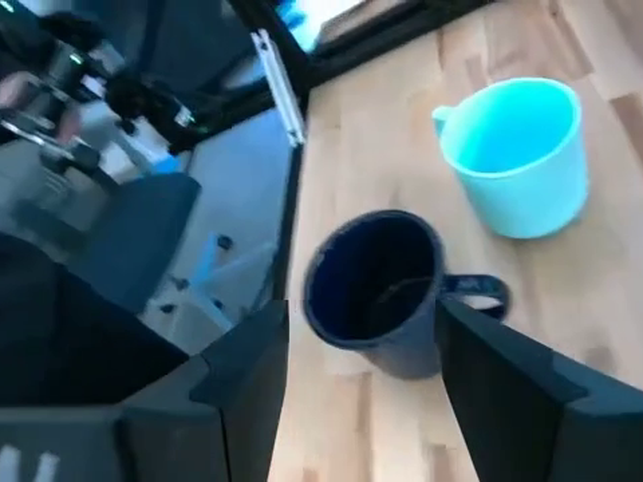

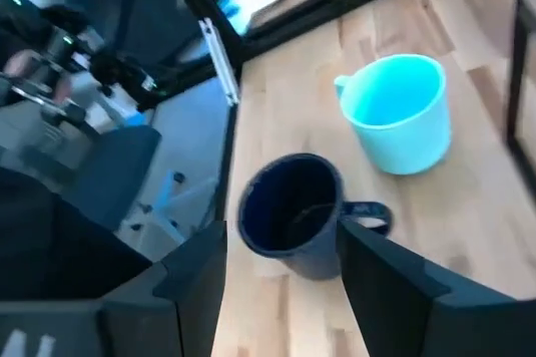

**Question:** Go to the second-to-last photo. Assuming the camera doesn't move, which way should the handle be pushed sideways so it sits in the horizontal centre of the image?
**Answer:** left

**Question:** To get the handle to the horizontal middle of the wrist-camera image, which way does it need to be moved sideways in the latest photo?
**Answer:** left

